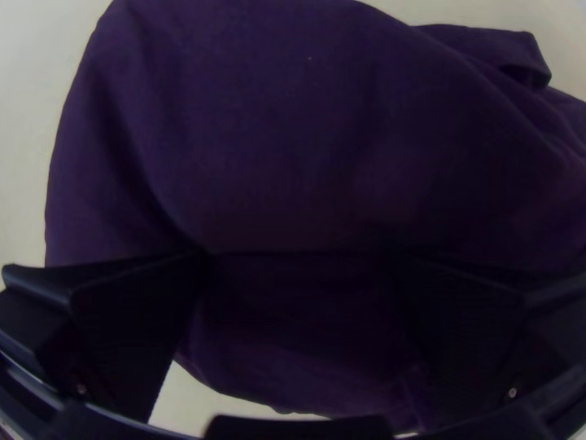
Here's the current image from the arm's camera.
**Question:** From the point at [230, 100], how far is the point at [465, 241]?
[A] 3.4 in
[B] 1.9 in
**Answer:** [A] 3.4 in

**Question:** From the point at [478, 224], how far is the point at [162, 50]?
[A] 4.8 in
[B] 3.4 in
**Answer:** [A] 4.8 in

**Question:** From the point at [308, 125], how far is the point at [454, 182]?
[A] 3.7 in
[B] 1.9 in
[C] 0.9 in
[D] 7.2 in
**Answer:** [B] 1.9 in

